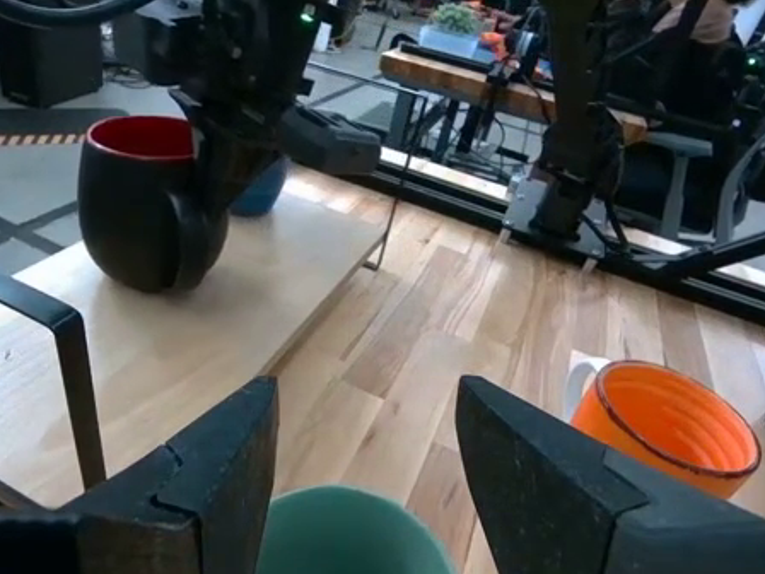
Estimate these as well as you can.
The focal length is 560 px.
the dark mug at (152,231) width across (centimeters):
8
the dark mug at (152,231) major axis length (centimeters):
13
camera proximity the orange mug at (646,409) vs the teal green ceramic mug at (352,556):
teal green ceramic mug
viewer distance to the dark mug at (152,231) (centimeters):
36
